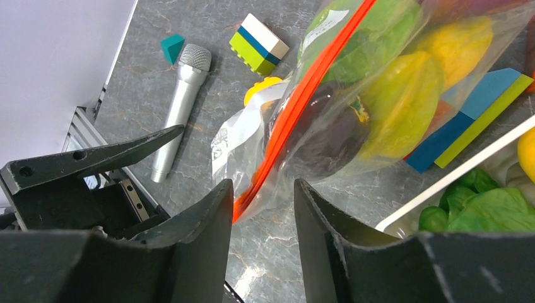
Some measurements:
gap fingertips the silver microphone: 30.7 cm
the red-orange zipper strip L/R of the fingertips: Right
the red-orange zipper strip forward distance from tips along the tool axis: 0.6 cm
